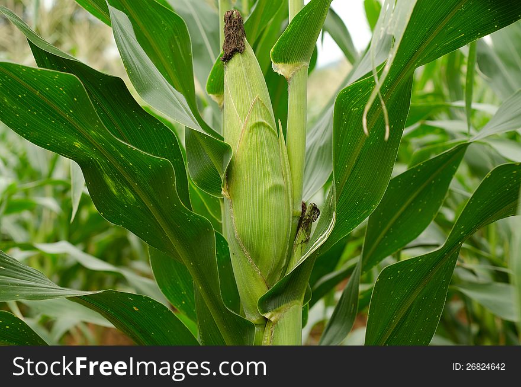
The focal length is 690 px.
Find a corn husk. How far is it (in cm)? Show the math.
Location: (254, 182)
Endpoints: (244, 40), (261, 317)
Apparent span = √((261 − 244)² + (317 − 40)²) = 278 px
Physical span ≈ 24.0 cm
Distance from the camera = focal length × physical span / apparent span = 690 × 24.0 / 278 = 59.6 cm
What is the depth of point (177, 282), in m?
0.771
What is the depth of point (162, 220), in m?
0.627
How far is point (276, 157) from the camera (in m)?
0.595
